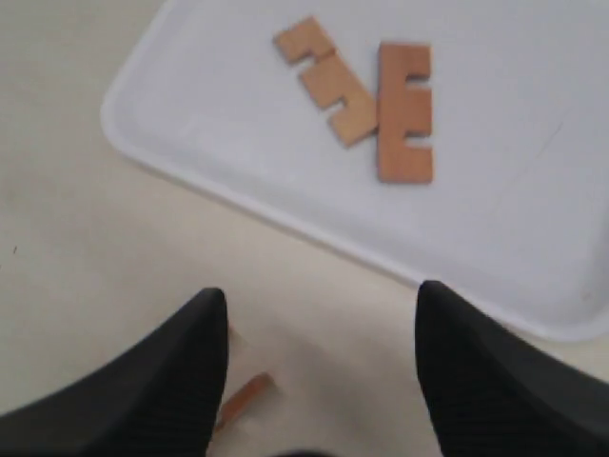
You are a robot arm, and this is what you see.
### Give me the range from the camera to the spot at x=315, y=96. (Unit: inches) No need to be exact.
9 in

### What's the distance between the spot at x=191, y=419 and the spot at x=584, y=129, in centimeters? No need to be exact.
22 cm

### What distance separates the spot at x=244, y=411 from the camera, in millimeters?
208 mm

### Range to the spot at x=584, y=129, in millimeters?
222 mm

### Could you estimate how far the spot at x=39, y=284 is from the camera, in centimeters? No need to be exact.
23 cm

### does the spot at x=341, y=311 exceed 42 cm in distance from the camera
no

